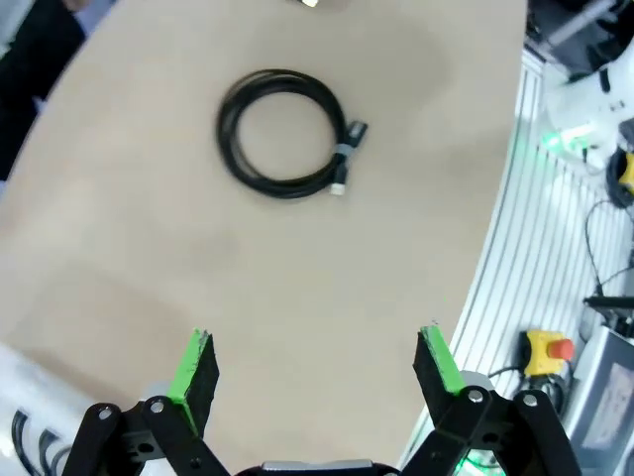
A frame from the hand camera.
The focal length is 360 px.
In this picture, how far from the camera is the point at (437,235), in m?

0.41 metres

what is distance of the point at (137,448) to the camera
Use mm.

86 millimetres

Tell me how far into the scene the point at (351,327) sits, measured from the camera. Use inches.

15 inches

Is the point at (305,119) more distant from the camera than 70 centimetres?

No

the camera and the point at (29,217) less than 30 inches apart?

Yes

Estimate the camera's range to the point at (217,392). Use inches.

14 inches

